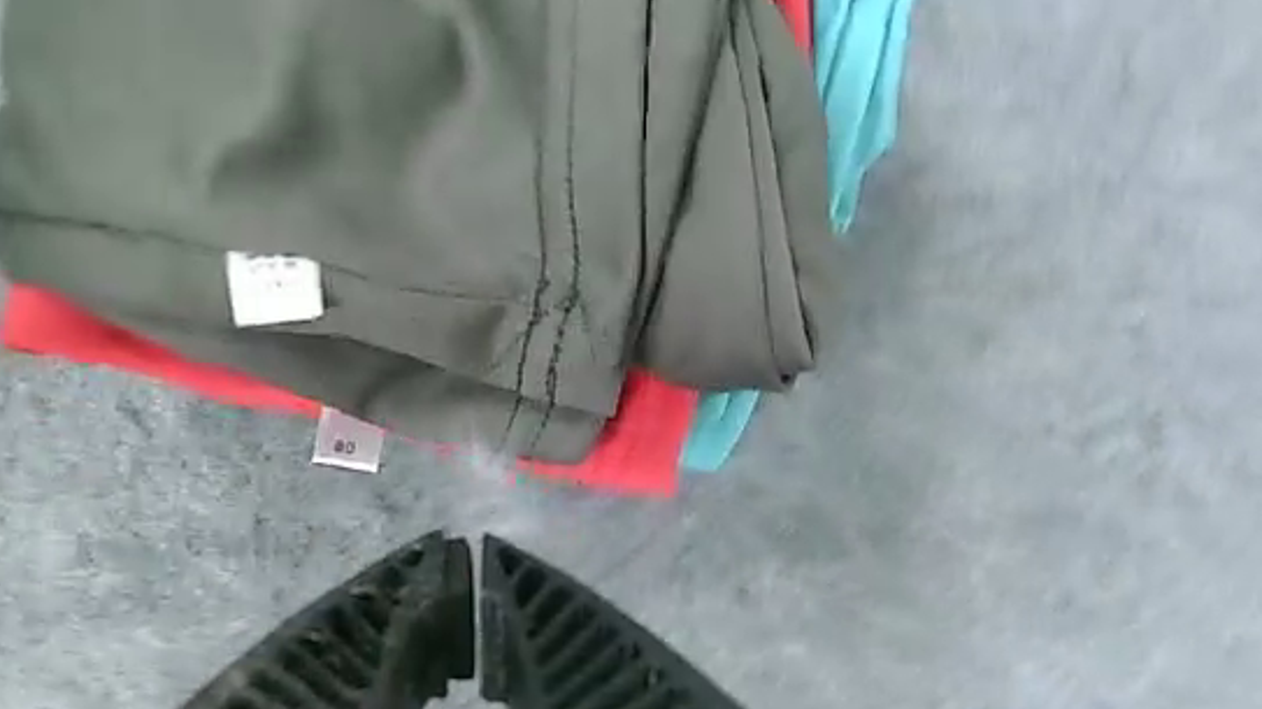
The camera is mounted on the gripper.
Prompt: Width across the white tags, please. I need it in millimeters.
Response: Around 16 millimeters

Prompt: Tell me the distance from the viewpoint to the white tags. I need it in millimeters.
Response: Around 187 millimeters

